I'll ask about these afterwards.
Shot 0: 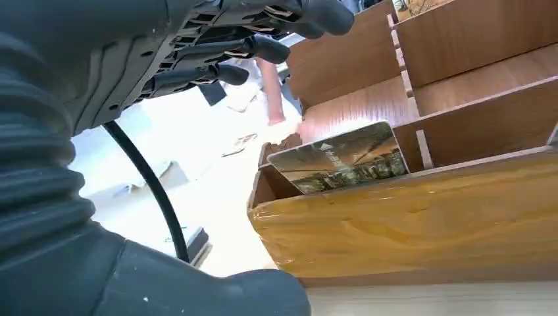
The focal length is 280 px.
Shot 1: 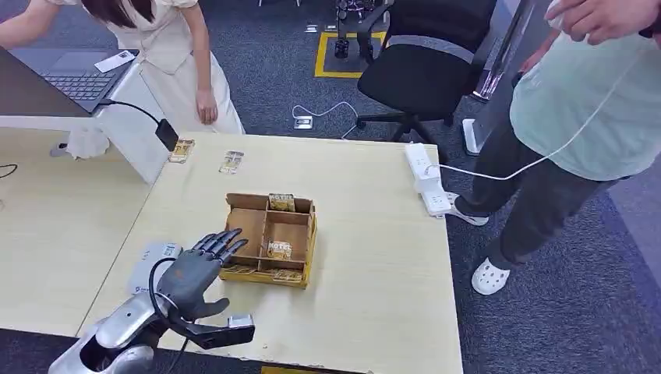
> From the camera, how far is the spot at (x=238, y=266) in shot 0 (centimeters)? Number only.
23.7
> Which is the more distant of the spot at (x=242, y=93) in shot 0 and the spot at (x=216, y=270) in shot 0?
spot at (x=242, y=93) in shot 0
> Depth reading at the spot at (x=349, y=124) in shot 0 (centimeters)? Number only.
21.6
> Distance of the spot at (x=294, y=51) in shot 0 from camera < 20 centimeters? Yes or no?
no
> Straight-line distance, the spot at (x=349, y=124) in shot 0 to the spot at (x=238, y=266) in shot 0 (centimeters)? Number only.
14.7
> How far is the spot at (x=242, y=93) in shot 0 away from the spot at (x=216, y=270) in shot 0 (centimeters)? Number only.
58.8
